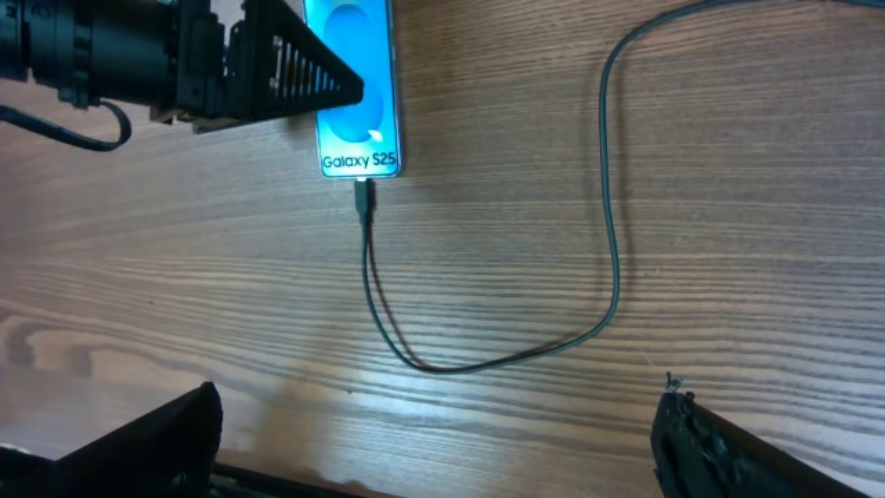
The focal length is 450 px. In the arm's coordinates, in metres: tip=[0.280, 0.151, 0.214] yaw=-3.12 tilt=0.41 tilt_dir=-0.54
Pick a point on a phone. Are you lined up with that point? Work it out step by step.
Phone: at (351, 22)
Where the gripper would land: (556, 233)
Gap right in the image ≈ -0.147 m
Gap up in the image ≈ 0.142 m
Image right, in the arm's axes = (cos(yaw), sin(yaw)) = (cos(-3.12), sin(-3.12)) = (-1.000, -0.022)
Image up, in the arm's axes = (-sin(yaw), cos(yaw)) = (0.022, -1.000)
Move = gap right * image right + gap up * image up = -0.147 * (-1.000, -0.022) + 0.142 * (0.022, -1.000) = (0.150, -0.139) m
New position = tip + move = (0.280, 0.151) + (0.150, -0.139) = (0.430, 0.012) m
Length of the move = sqrt(0.150^2 + (-0.139)^2) = 0.205 m
Lined up (within 0.02 m)? 0.205 >= 0.02, so no
